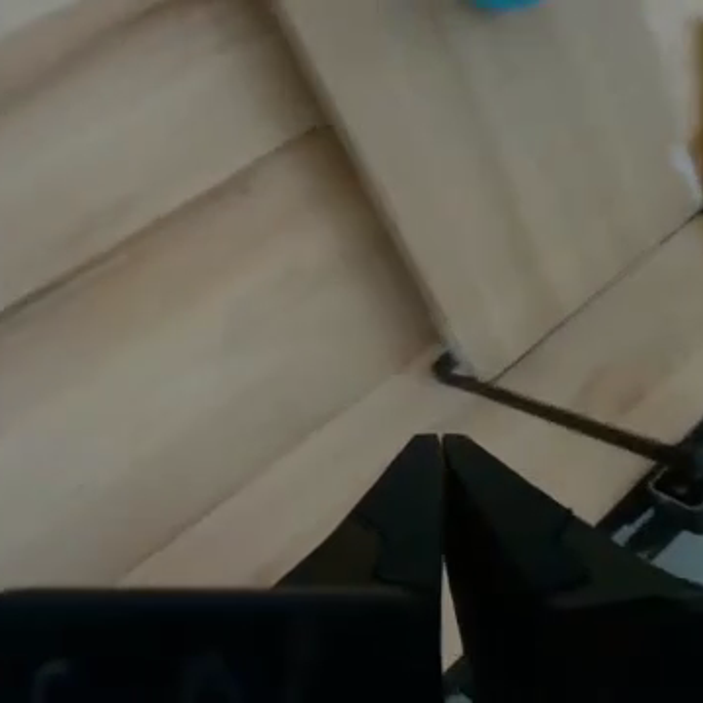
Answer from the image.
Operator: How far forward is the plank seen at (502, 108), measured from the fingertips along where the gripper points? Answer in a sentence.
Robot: The forward offset of the plank seen at (502, 108) from the gripper's fingertips along the gripper's pointing direction is 25.7 centimetres.
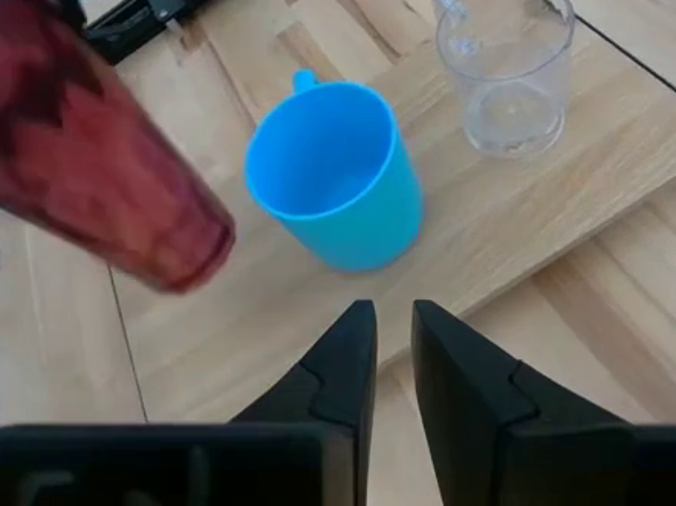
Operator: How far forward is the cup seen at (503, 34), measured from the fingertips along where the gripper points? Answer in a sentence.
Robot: The forward offset of the cup seen at (503, 34) from the gripper's fingertips along the gripper's pointing direction is 31.3 centimetres.
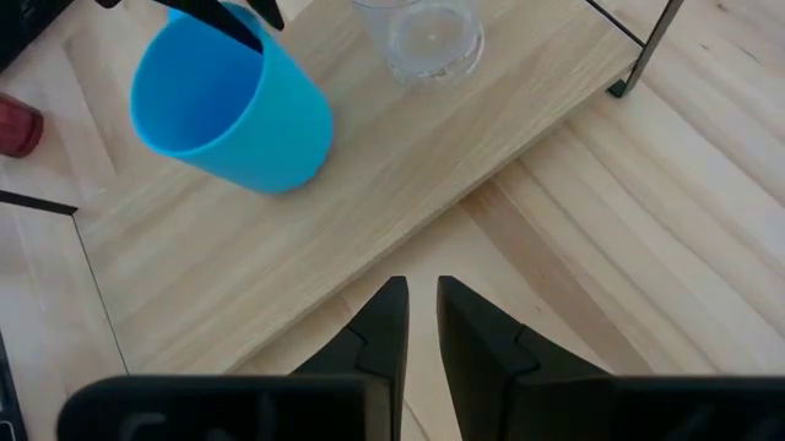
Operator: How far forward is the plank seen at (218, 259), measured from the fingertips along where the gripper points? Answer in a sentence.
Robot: The forward offset of the plank seen at (218, 259) from the gripper's fingertips along the gripper's pointing direction is 16.6 centimetres.
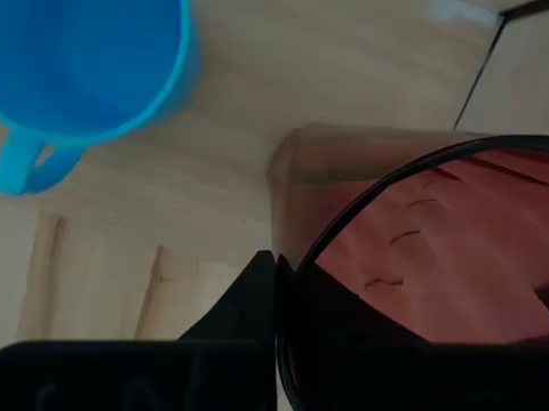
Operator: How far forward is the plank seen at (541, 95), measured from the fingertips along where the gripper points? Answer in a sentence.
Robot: The forward offset of the plank seen at (541, 95) from the gripper's fingertips along the gripper's pointing direction is 19.8 centimetres.
